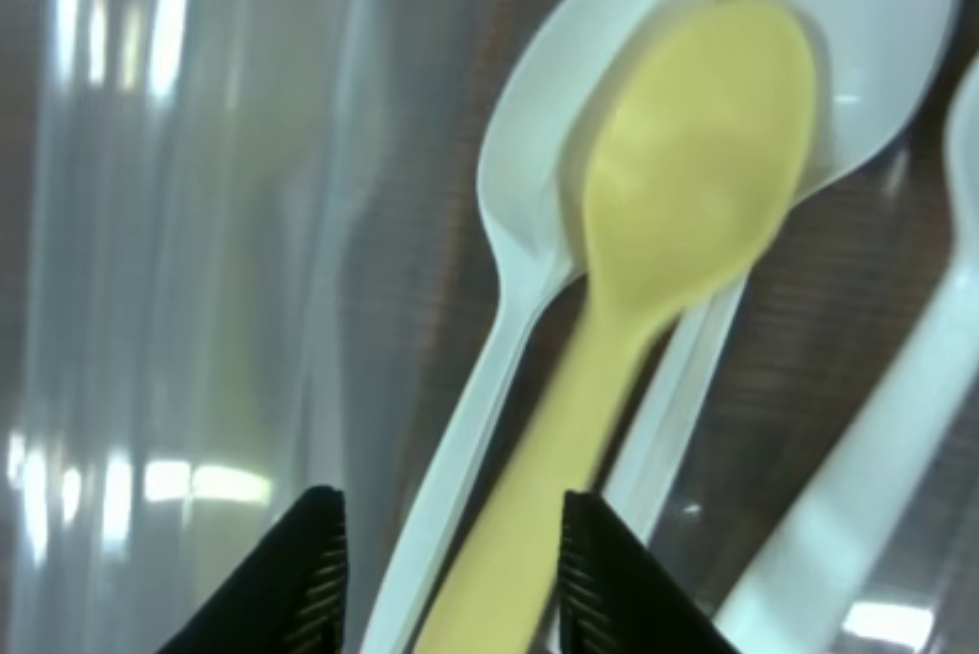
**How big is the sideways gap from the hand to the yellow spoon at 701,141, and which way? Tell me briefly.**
Maybe 41 mm right.

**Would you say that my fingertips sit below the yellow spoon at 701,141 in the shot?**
Yes.

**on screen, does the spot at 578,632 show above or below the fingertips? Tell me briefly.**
The spot at 578,632 appears below the fingertips in the image.

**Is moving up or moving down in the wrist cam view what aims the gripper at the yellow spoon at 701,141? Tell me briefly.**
Go up to aim at the yellow spoon at 701,141.

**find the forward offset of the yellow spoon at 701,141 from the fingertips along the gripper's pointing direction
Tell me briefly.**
Roughly 53 mm ahead of the tips.

